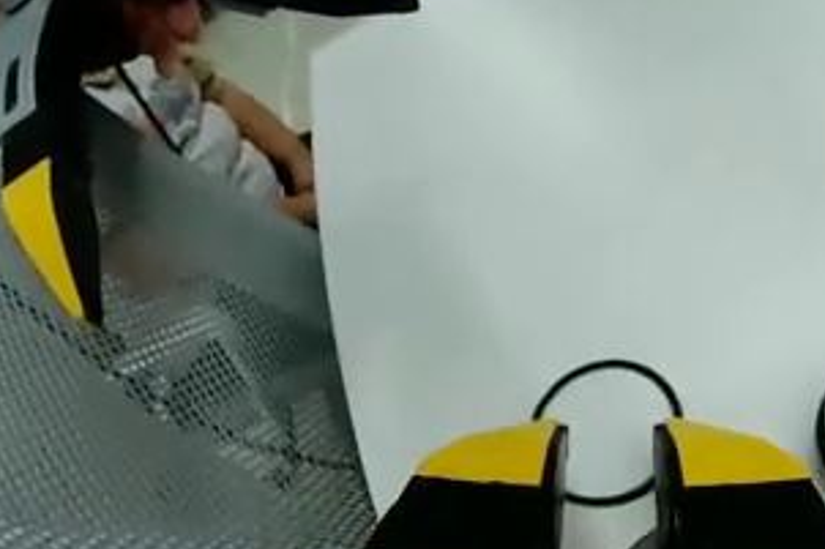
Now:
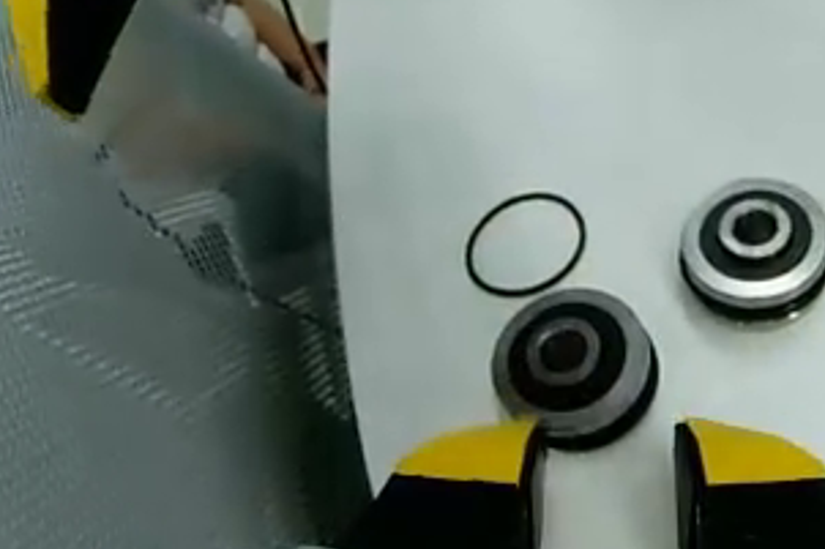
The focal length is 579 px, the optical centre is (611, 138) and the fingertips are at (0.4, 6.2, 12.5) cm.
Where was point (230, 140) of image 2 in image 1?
[218, 266]
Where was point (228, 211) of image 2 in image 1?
[226, 327]
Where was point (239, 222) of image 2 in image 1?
[240, 337]
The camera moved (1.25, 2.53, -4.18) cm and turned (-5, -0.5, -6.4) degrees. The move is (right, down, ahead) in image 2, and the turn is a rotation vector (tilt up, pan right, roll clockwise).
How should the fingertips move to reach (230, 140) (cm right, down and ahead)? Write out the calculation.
Same point in image 1: (218, 266)
Lens distortion: too large to triangulate
Estimated depth ≈ 23.4 cm
Right of the camera ≈ -18.2 cm
Down from the camera ≈ 0.1 cm
From the fingertips = (right, down, depth) - fingertips = (-18.2, 0.1, 23.4) - (0.4, 6.2, 12.5) = (-18.6, -6.1, 10.9) cm
Would the fingertips close on that exact spot? no
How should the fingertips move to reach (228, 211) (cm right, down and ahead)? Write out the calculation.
Same point in image 1: (226, 327)
Lens distortion: too large to triangulate
Estimated depth ≈ 20.8 cm
Right of the camera ≈ -16.5 cm
Down from the camera ≈ 3.1 cm
From the fingertips = (right, down, depth) - fingertips = (-16.5, 3.1, 20.8) - (0.4, 6.2, 12.5) = (-16.9, -3.1, 8.3) cm
Would the fingertips close on that exact spot? no
